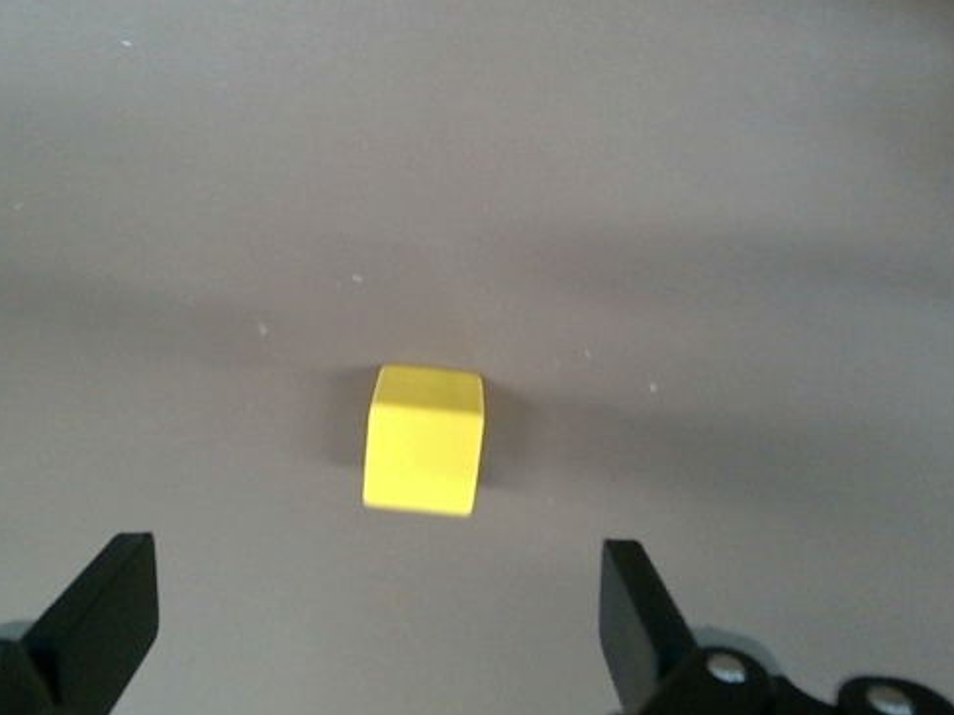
What distance is the yellow block at <424, 435> from the camera at?
Options: 46 inches | 24 inches | 87 inches | 13 inches
=> 13 inches
How wide is the yellow block at <424, 435>, so I know how far to open the claw?
Options: 2 inches | 4 inches
=> 2 inches
